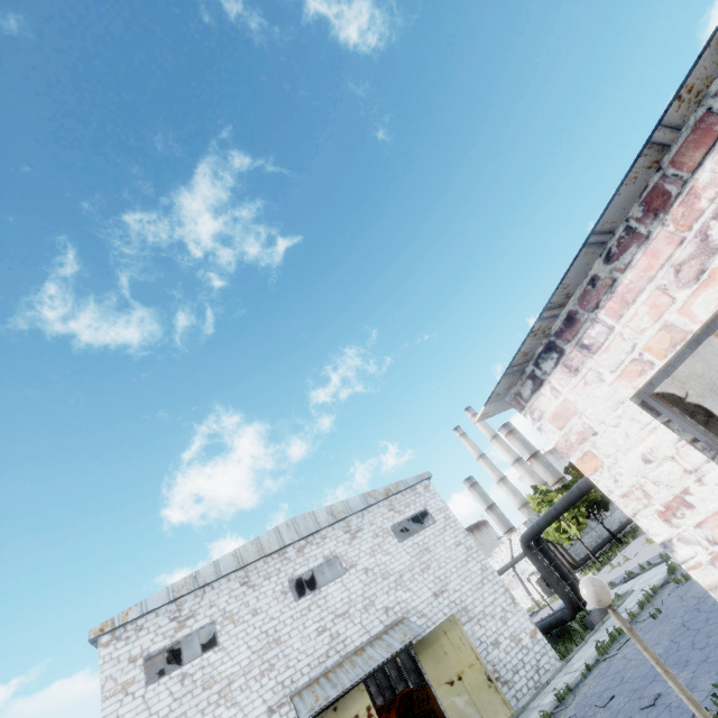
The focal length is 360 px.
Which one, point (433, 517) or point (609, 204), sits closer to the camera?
point (609, 204)

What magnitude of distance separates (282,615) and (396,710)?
15492mm

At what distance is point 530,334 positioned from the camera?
273cm

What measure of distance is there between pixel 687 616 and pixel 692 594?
2163 mm

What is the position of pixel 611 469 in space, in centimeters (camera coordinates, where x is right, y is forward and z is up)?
(189, 268, -82)

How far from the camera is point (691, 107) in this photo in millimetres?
1897

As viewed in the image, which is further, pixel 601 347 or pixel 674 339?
pixel 601 347

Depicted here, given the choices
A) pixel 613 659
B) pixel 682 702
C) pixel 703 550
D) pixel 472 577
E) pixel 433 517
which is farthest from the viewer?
pixel 433 517

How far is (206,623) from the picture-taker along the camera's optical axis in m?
16.3

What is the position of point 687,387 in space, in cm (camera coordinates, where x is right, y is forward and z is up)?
(328, 358, -29)

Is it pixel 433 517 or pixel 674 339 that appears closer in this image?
pixel 674 339

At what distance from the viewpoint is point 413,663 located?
31.2 metres

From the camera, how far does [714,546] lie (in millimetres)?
2244

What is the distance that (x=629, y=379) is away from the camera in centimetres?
246

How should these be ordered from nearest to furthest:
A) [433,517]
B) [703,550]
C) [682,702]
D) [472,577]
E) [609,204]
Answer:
[609,204] < [703,550] < [682,702] < [472,577] < [433,517]

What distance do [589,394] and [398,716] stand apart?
3276 centimetres

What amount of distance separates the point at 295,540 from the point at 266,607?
3235 millimetres

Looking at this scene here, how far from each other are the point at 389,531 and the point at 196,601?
34.2 feet

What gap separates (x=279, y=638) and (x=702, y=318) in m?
20.2

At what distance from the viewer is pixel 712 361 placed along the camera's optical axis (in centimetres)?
411

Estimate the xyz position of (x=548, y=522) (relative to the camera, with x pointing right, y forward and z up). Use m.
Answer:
(10.70, 20.31, -9.24)

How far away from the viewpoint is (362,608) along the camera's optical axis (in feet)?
58.8

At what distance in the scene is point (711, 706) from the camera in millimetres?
7836
